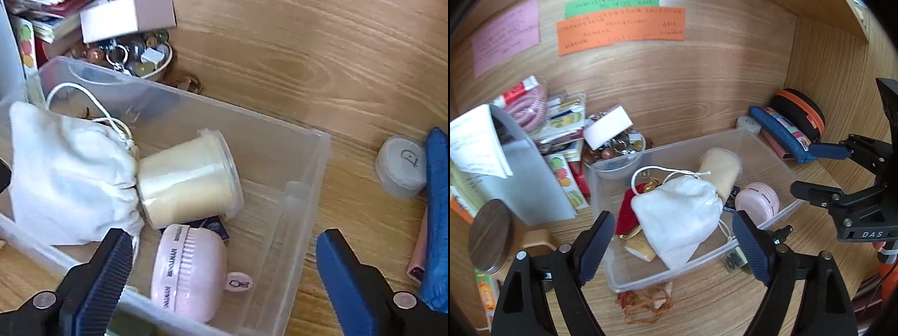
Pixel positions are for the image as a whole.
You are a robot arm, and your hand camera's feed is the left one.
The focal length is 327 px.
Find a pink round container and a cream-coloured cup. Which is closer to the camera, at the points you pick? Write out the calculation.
Pink round container: pixel (187, 272), depth ≈ 16.4 cm
Cream-coloured cup: pixel (190, 183), depth ≈ 21.1 cm
Depths: 16.4 < 21.1
Closer: pink round container
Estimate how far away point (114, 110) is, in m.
0.30
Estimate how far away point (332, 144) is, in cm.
34.0
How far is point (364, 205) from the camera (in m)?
0.29
